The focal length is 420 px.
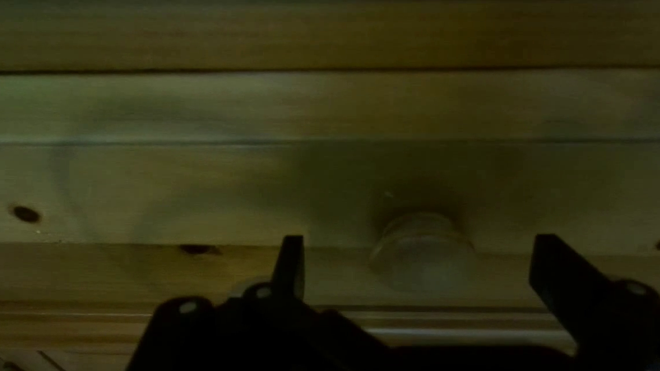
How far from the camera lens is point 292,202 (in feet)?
0.560

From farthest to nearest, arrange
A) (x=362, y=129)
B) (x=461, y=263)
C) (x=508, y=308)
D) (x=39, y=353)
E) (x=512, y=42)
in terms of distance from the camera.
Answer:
(x=39, y=353) > (x=508, y=308) > (x=461, y=263) > (x=362, y=129) > (x=512, y=42)

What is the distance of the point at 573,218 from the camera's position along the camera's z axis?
167mm

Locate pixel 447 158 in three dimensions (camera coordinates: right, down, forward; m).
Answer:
(0.042, -0.010, 0.151)

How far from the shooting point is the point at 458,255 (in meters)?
0.165

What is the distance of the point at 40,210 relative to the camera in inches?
7.24

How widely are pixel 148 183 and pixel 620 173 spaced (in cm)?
17.7

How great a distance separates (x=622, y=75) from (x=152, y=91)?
14.8cm

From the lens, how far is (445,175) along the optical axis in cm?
15.6

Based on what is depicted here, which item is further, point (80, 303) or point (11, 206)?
point (80, 303)

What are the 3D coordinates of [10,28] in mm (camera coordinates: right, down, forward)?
(-96, -47, 131)

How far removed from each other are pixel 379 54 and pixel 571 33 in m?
0.055

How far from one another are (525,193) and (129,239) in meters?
0.170

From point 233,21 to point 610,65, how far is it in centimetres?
11.3

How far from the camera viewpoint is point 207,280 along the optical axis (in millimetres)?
216

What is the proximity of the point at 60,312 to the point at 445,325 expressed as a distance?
219 millimetres

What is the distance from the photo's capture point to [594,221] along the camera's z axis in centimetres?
16.7

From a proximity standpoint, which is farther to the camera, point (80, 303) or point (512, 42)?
point (80, 303)

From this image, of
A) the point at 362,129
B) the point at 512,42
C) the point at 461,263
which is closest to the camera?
the point at 512,42

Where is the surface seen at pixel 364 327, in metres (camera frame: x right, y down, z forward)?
(0.019, 0.078, 0.230)

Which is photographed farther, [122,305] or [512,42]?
[122,305]

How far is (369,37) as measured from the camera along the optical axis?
4.93 inches

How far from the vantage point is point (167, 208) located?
178 millimetres
